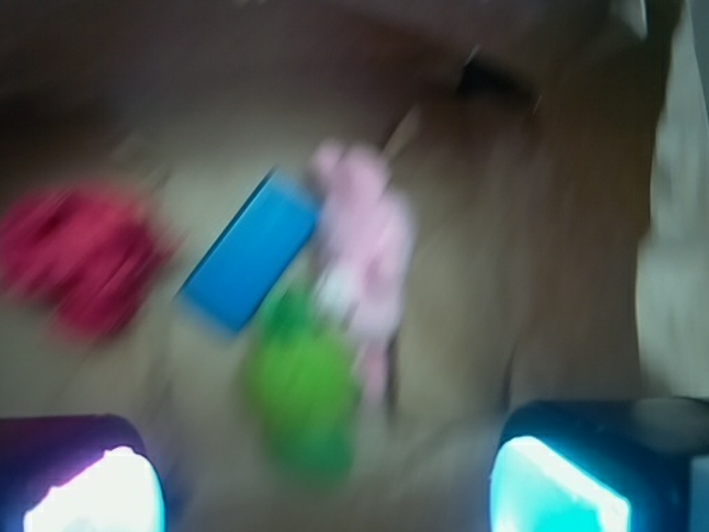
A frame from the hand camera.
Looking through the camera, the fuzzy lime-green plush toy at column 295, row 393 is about 17.8 cm away.
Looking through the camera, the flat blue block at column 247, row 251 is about 19.2 cm away.
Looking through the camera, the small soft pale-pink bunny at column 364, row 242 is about 18.7 cm away.
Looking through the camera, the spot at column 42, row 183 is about 18.9 cm away.
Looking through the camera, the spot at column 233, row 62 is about 20.9 cm away.
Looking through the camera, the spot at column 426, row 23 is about 22.1 cm away.
